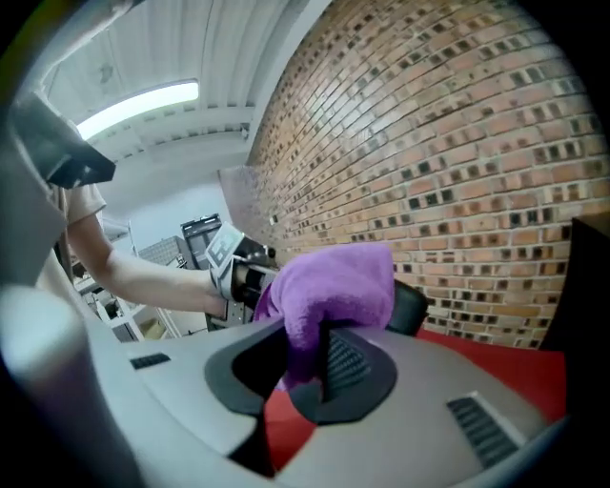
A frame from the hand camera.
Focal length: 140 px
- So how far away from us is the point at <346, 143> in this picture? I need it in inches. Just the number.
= 26
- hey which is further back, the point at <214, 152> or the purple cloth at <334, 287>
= point at <214, 152>
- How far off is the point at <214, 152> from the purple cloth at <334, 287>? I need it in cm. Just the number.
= 233
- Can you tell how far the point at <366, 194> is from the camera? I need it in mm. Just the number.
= 687
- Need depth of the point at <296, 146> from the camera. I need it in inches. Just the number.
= 39
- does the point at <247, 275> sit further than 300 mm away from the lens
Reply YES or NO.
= NO
